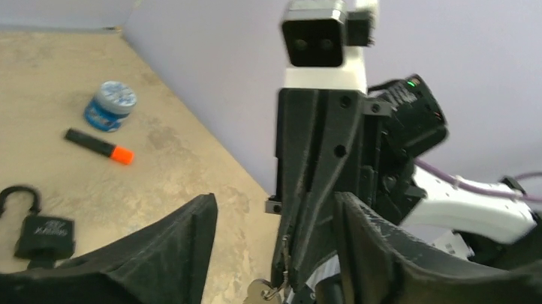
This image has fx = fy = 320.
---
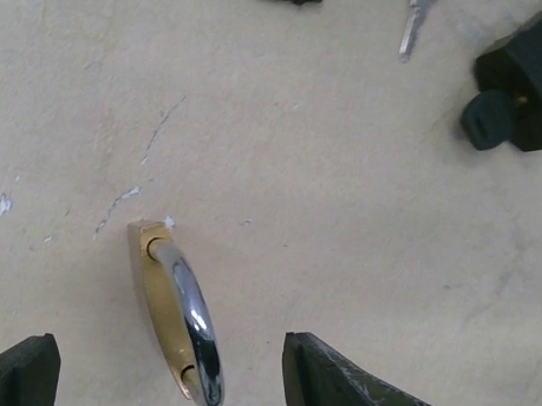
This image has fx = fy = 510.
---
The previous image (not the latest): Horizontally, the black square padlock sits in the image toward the left.
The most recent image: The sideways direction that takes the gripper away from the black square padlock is left.
